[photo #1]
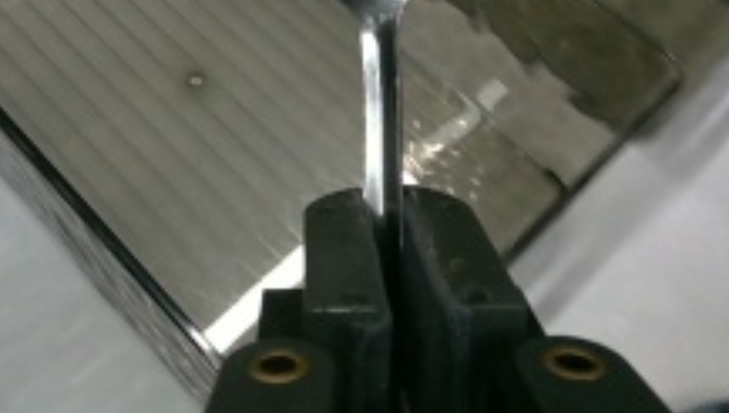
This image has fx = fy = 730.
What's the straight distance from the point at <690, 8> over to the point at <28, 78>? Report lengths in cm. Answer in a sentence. The distance is about 22.9 centimetres.
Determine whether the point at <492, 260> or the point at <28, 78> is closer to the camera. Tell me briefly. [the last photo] Should be the point at <492, 260>.
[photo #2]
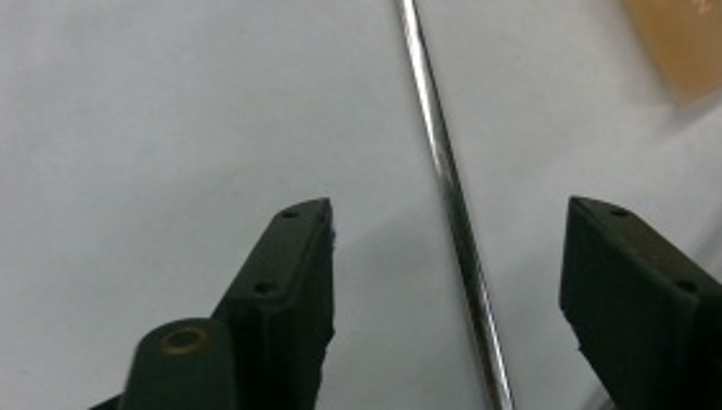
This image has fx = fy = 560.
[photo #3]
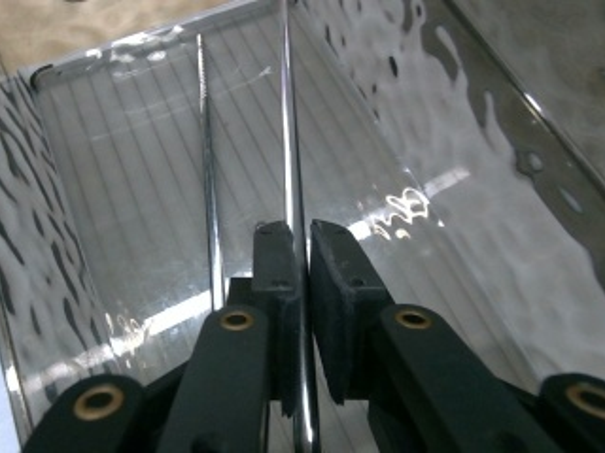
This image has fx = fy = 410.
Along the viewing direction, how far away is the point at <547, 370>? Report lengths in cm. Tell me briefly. About 16.2 centimetres from the camera.
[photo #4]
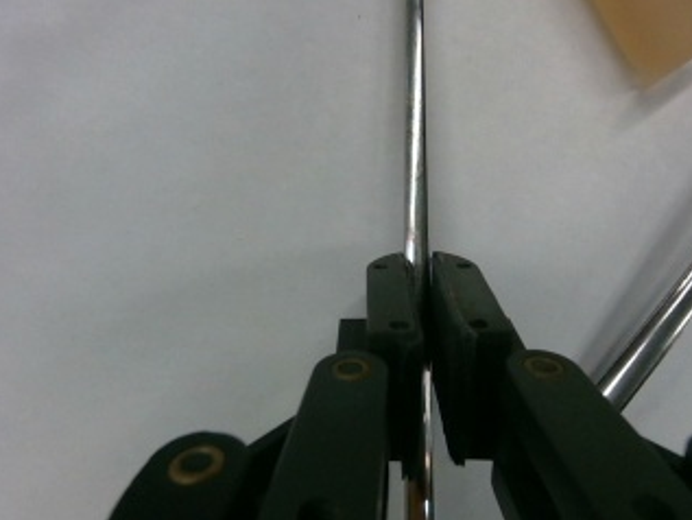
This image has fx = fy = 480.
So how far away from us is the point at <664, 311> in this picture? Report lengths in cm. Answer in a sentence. It's roughly 11.2 centimetres from the lens.
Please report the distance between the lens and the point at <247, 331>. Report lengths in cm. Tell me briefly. Around 11.7 centimetres.
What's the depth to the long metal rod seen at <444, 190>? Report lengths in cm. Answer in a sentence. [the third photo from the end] The long metal rod seen at <444, 190> sits about 13.5 centimetres away.
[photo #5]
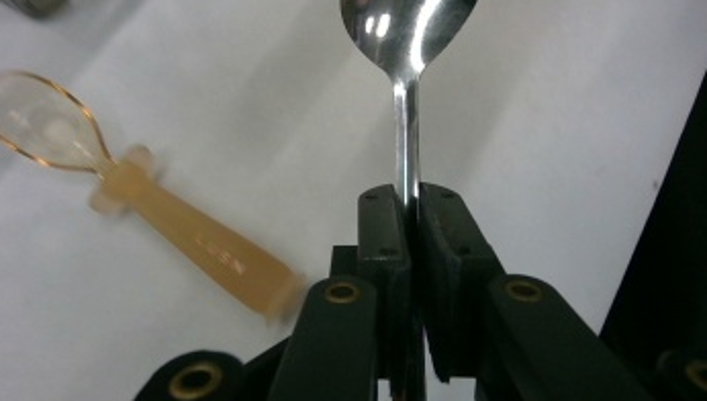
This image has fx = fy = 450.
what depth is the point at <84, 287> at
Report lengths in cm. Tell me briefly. Roughly 15.6 centimetres from the viewpoint.
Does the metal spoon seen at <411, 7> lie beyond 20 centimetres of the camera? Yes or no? No
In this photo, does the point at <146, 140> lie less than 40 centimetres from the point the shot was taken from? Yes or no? Yes
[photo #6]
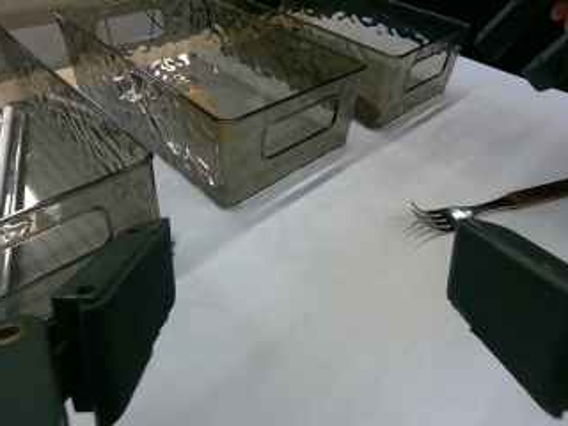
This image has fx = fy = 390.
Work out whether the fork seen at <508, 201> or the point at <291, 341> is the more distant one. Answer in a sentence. The fork seen at <508, 201> is further away.
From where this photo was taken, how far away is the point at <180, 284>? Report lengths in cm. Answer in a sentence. I'd say 24.0 centimetres.
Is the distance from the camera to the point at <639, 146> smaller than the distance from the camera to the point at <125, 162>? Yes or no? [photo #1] No
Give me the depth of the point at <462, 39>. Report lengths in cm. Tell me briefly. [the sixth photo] 42.2 centimetres.
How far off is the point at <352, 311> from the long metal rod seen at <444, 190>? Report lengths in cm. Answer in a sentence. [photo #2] My estimate is 3.7 centimetres.
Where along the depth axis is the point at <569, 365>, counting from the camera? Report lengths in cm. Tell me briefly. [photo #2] Roughly 13.4 centimetres.
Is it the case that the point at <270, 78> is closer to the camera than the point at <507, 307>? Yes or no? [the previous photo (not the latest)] No
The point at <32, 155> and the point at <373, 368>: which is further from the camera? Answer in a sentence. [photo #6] That's the point at <32, 155>.
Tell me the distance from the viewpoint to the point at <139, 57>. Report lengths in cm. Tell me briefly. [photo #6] 44.4 centimetres from the camera.
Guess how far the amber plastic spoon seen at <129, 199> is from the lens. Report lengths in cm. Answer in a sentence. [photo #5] It's about 15.5 centimetres away.
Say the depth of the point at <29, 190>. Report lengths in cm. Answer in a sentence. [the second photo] It's 14.0 centimetres away.
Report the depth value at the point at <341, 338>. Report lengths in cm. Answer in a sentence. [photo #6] Its depth is about 22.2 centimetres.
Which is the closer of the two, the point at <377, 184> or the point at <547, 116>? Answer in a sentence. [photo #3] Pretty sure it's the point at <547, 116>.
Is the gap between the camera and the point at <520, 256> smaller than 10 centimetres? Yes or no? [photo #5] No
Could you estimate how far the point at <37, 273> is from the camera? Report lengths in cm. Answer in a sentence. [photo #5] I'd say 15.7 centimetres.
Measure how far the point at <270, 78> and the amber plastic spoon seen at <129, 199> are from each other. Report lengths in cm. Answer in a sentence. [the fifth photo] They're about 6.9 centimetres apart.
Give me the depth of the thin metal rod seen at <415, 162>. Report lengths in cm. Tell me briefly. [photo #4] Around 11.4 centimetres.
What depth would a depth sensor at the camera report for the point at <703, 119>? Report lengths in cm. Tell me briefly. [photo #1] Depth: 30.3 centimetres.
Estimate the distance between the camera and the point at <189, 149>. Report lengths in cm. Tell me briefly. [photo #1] Around 25.7 centimetres.
